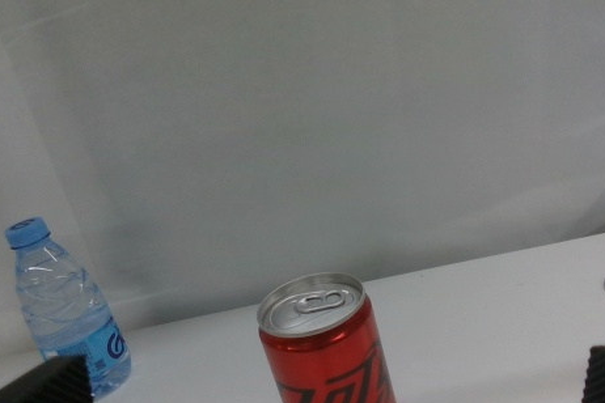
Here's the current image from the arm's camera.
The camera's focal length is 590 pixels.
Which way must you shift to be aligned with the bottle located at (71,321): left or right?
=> Left.
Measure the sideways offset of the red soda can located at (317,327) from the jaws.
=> Left: 0.007m.
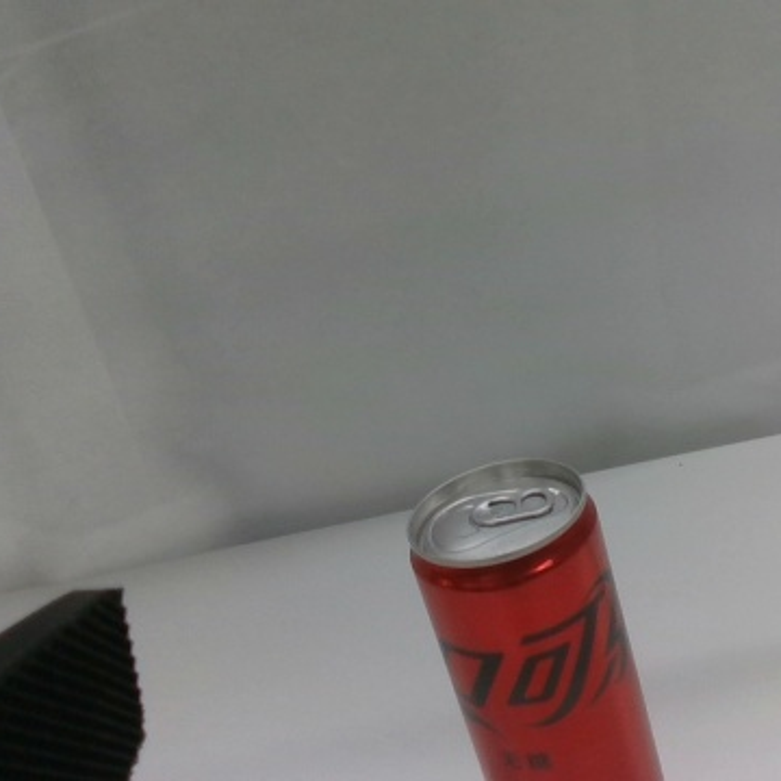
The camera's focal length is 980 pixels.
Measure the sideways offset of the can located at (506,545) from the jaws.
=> Left: 0.007m.
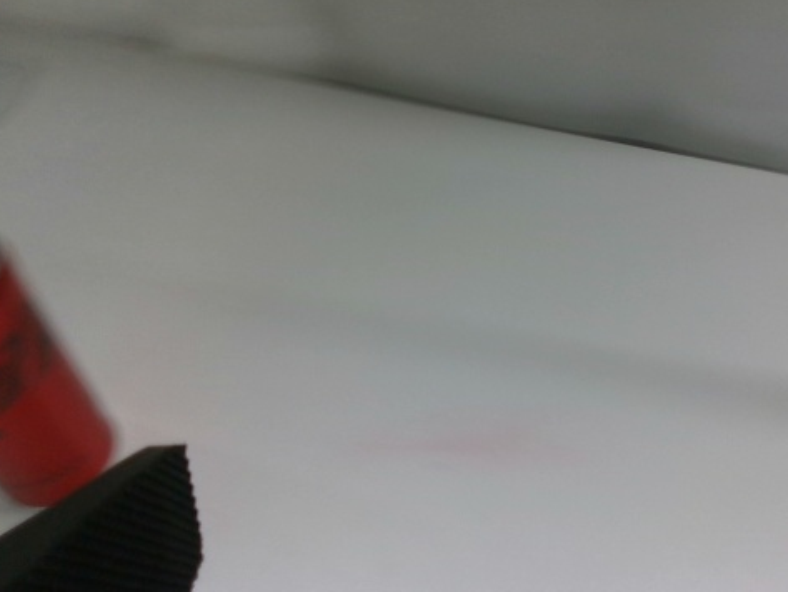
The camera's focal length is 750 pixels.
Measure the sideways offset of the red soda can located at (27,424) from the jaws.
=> Left: 0.192m.
